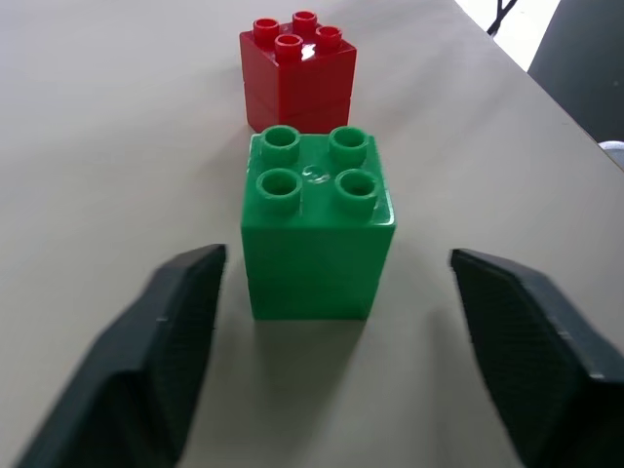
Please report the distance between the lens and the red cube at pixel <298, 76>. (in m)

Approx. 0.137m.

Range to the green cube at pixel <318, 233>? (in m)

Approx. 0.084m.

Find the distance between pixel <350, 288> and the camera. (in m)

Approx. 0.095m.

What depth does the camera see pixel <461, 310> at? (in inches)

Approx. 4.1in.

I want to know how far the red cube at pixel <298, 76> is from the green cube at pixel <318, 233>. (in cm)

Approx. 7.7cm.

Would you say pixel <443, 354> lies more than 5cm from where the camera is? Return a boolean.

True

